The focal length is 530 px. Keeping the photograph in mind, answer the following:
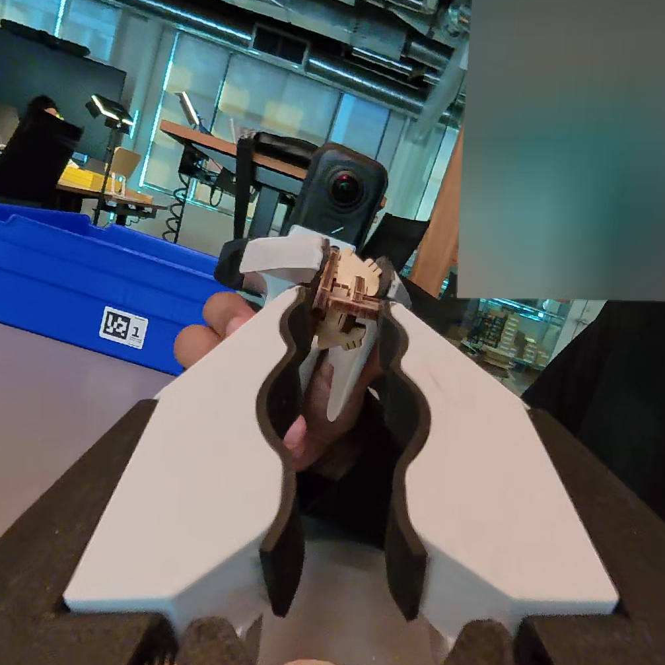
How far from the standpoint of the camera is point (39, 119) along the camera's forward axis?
212.3cm

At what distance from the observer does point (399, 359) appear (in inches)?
4.31

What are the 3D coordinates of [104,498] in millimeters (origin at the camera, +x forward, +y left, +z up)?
(77, 33, -24)

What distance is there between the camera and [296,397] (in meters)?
0.105

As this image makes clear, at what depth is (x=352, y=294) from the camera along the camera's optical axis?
0.496ft

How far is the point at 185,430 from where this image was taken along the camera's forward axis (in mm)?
89

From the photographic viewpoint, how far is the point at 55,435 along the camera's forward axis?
1.104 ft

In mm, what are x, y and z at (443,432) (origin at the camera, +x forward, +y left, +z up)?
(87, -19, -17)

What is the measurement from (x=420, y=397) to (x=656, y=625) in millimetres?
48

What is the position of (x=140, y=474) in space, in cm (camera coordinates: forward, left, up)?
(8.1, 2.9, -2.2)

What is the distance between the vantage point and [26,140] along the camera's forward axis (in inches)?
84.34

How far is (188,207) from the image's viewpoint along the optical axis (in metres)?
4.899

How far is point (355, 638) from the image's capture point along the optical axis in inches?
9.40
